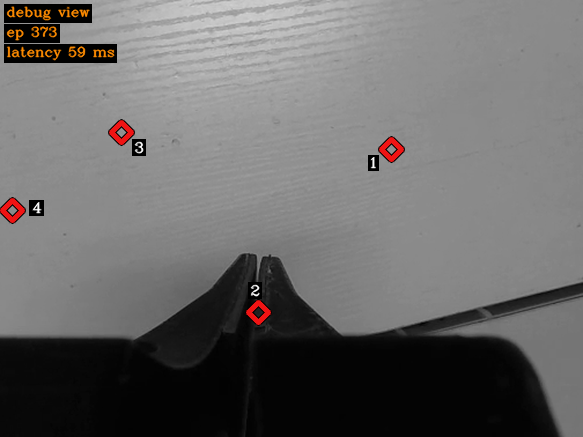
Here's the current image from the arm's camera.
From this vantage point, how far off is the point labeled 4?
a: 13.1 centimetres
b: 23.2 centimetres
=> b: 23.2 centimetres
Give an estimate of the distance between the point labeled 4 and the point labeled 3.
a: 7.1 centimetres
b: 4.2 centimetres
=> a: 7.1 centimetres
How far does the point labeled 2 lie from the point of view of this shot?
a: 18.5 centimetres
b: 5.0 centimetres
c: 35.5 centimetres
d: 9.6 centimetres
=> d: 9.6 centimetres
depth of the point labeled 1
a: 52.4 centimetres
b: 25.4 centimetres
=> b: 25.4 centimetres
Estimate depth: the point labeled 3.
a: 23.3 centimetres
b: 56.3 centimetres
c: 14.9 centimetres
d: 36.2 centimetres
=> a: 23.3 centimetres
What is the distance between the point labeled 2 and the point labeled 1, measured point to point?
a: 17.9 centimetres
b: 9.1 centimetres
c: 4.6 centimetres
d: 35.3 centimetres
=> a: 17.9 centimetres
